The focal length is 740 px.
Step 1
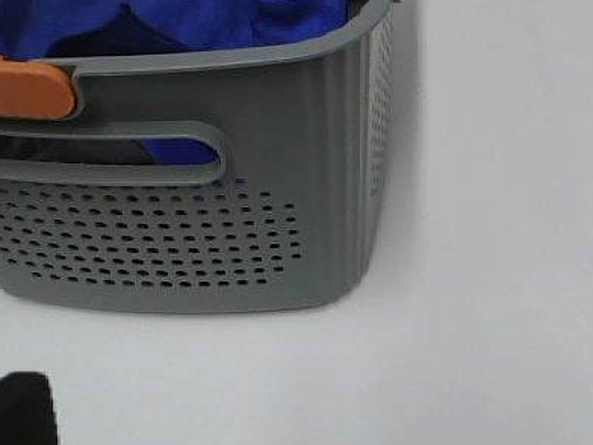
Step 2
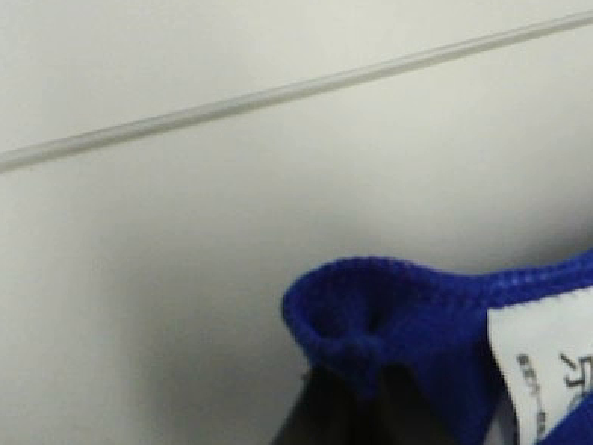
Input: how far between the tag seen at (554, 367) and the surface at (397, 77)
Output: around 89 mm
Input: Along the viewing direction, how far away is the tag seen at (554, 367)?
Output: around 139 mm
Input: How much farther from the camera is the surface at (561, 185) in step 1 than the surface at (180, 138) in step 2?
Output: 296 mm
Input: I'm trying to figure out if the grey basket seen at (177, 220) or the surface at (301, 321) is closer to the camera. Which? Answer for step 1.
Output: the grey basket seen at (177, 220)
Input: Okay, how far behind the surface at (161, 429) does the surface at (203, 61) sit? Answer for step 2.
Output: around 29 mm
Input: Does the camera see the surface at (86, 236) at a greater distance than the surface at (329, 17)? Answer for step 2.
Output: no
